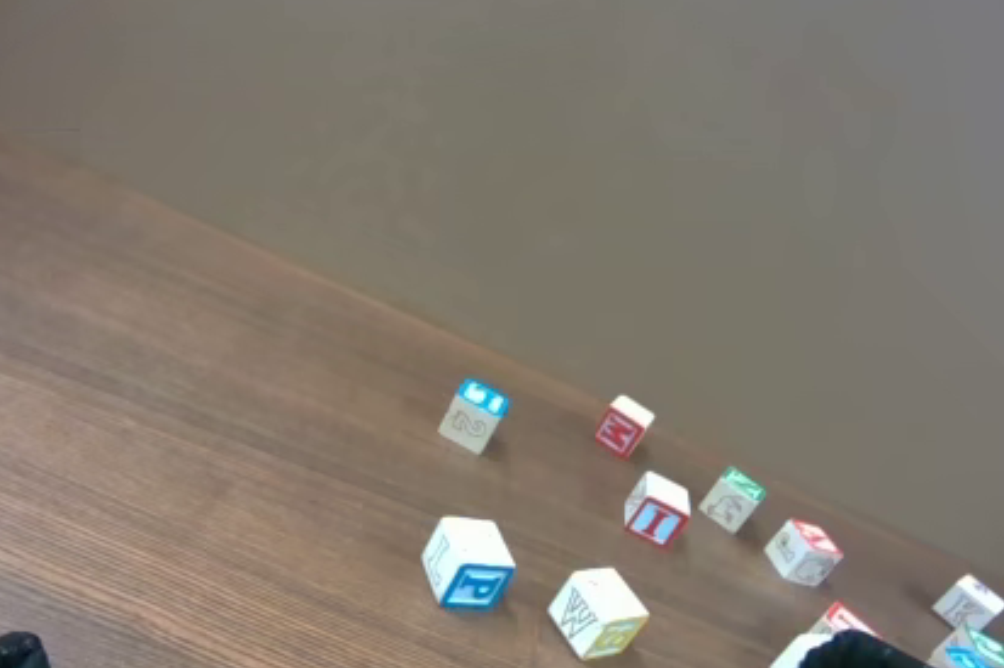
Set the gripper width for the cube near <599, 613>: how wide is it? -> 3.9 cm wide.
